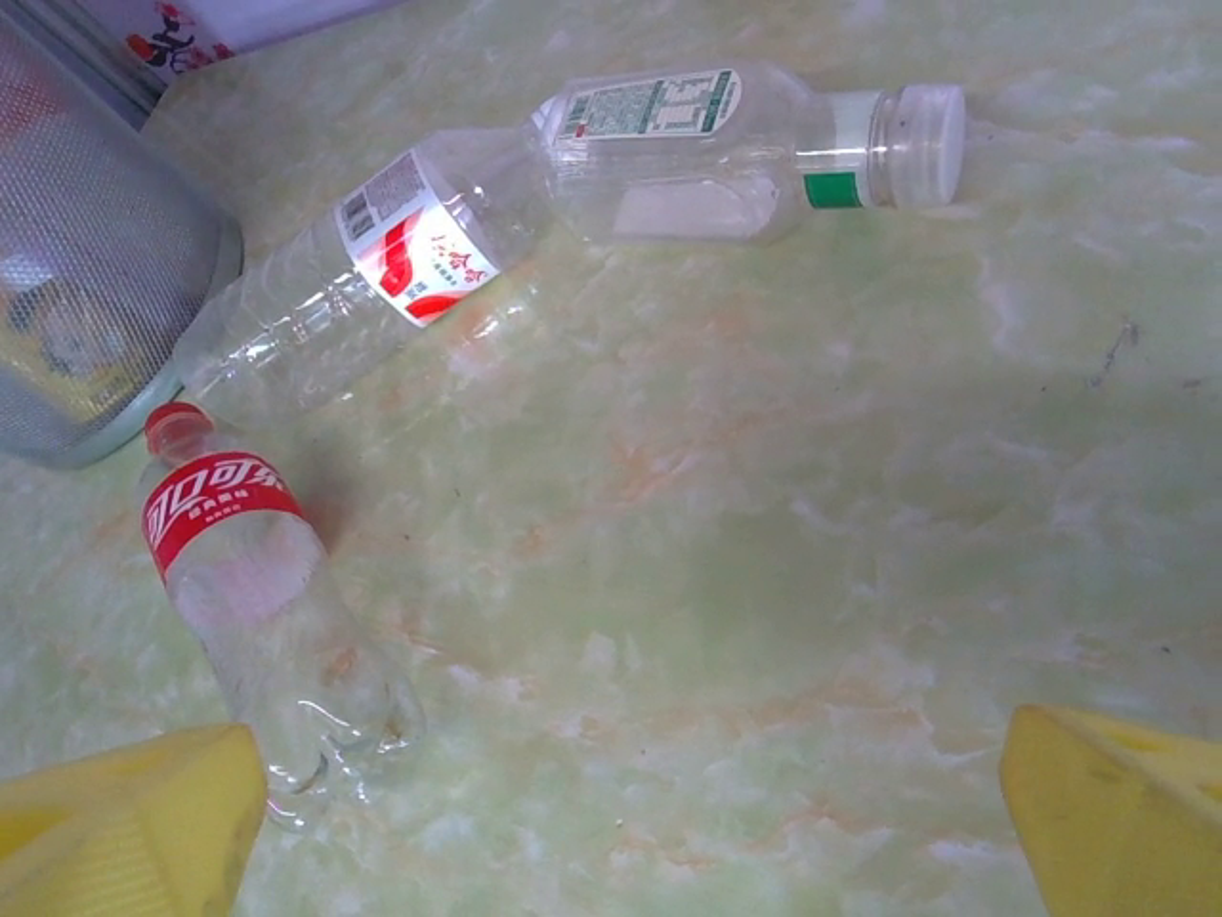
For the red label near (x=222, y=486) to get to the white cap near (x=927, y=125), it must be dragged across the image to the right.
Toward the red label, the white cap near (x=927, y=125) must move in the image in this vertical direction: down.
